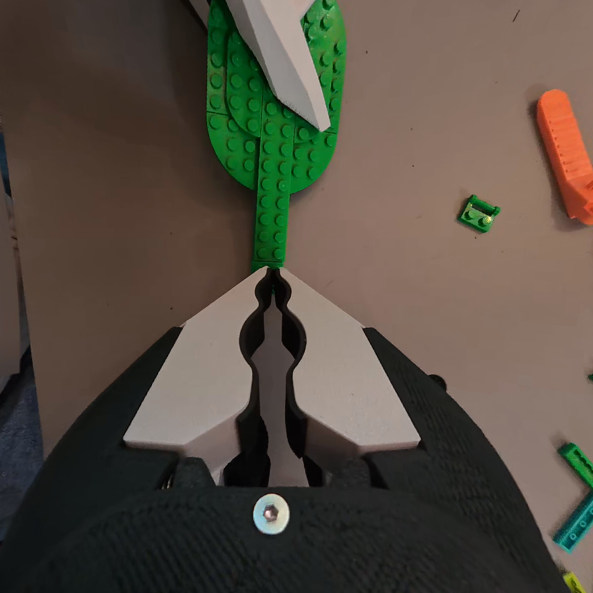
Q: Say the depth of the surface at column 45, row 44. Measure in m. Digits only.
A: 0.16
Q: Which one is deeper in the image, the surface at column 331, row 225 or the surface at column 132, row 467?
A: surface at column 331, row 225
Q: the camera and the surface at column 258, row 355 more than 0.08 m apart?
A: yes
